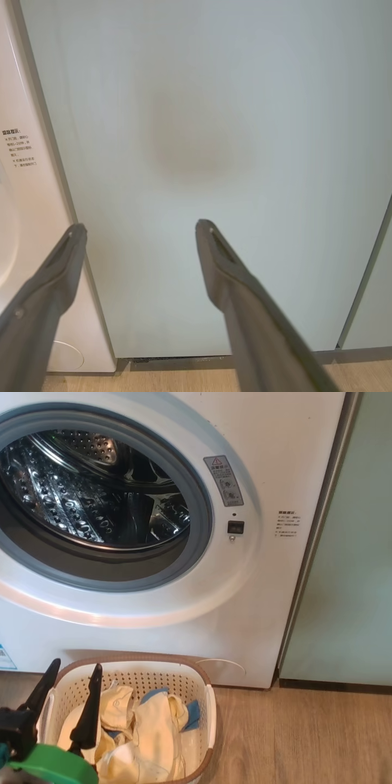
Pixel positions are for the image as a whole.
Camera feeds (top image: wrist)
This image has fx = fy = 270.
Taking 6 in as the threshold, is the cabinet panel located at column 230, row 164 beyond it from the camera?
yes
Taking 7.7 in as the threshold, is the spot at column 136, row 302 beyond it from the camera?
yes
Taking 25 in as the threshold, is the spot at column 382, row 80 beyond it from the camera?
no
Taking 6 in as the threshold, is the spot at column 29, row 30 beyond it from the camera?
yes
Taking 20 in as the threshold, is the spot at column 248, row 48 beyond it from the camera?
no
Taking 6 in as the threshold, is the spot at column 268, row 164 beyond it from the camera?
yes
